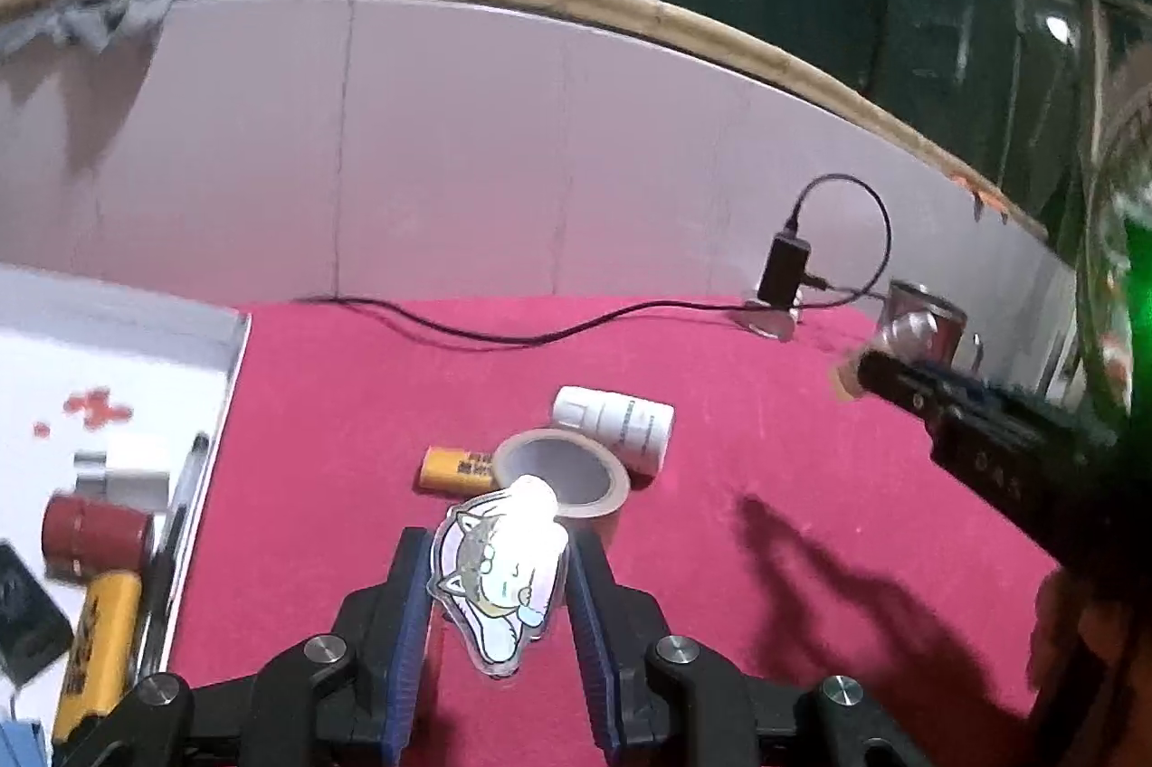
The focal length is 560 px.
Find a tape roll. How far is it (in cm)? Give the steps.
Location: (563, 469)
Edge pixels: (503, 442), (624, 503)
Size in the image = √((624 - 503)² + (503 - 442)²) = 136 px
Real size ≈ 5.1 cm
Depth = focal length × real size / size in the image = 560 × 5.1 / 136 = 21.0 cm
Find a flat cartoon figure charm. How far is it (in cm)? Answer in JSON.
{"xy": [499, 601], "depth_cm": 10.9}
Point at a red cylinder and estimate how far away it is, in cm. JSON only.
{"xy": [97, 546], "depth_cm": 15.4}
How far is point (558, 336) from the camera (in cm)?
41.9
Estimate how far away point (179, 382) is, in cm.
28.8
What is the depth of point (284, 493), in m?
0.239
